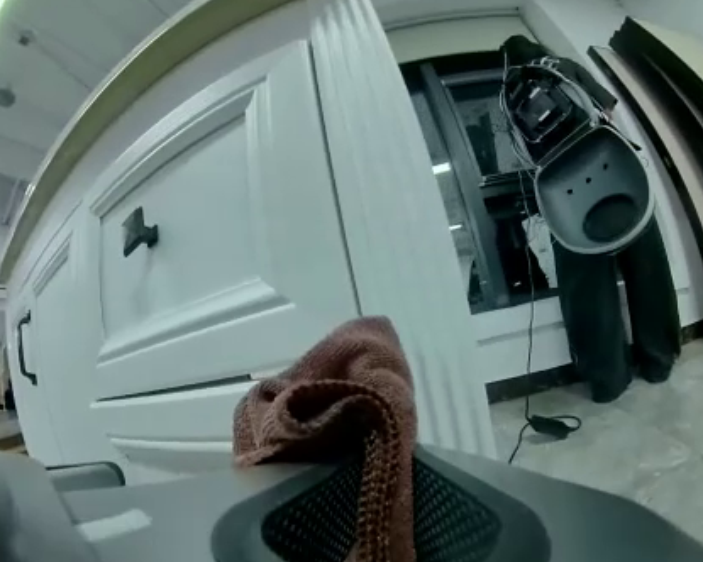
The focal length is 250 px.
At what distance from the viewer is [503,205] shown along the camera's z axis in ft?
3.903

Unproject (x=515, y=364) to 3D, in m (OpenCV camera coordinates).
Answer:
(0.721, 0.359, 0.935)

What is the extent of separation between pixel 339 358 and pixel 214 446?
0.378ft

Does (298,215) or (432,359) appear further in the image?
(298,215)

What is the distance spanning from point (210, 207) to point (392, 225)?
0.122 metres

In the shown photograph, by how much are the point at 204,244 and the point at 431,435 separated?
176 millimetres

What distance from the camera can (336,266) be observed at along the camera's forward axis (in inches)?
5.01

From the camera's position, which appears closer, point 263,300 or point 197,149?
point 263,300

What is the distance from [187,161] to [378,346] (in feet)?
0.646

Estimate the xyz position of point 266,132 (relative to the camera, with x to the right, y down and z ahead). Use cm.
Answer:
(-5.4, -9.3, 15.2)

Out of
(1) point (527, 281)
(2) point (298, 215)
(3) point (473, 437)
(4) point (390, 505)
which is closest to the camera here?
(4) point (390, 505)

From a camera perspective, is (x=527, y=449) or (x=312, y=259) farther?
(x=527, y=449)

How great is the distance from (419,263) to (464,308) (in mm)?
30

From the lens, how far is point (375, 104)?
0.435 feet

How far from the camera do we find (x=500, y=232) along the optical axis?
1.184 meters

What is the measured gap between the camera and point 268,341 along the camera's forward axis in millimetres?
134

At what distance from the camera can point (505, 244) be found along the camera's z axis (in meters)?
1.170

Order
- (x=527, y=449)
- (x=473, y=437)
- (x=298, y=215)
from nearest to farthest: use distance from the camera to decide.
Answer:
(x=473, y=437)
(x=298, y=215)
(x=527, y=449)

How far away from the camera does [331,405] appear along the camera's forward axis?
92mm

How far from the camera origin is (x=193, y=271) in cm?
16.2

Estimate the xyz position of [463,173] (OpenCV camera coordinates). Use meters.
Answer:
(0.578, -0.596, 1.260)

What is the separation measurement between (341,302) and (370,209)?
48 millimetres

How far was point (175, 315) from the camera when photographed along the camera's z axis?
162 mm
